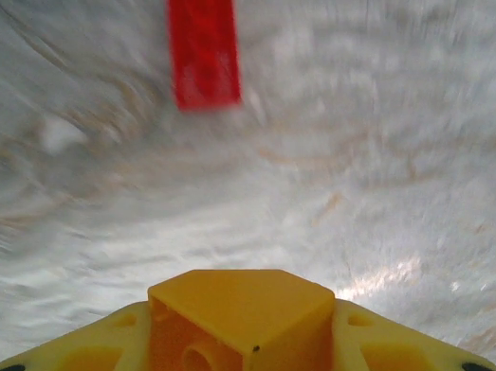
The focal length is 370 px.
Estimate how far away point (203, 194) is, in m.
0.202
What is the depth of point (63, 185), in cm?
19.8
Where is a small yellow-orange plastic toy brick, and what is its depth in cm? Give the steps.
Pixel: (241, 336)
Opposite edges: (152, 342), (330, 342)
Apparent span = 330 − 152 = 178 px
Actual span ≈ 3.4 cm
Distance = focal length × actual span ÷ apparent span = 370 × 3.4 ÷ 178 = 7.1 cm
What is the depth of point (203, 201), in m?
0.202
